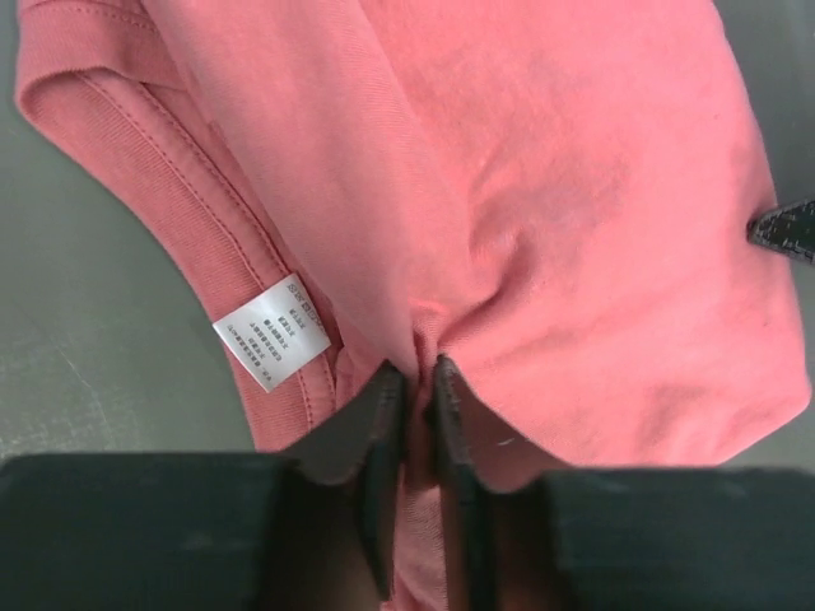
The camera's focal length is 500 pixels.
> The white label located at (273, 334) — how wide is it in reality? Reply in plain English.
2.8 cm, roughly.
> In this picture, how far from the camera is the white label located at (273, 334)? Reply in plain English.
Somewhere near 15.6 cm.
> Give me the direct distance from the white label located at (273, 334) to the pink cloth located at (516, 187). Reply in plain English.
Estimated: 8.8 cm.
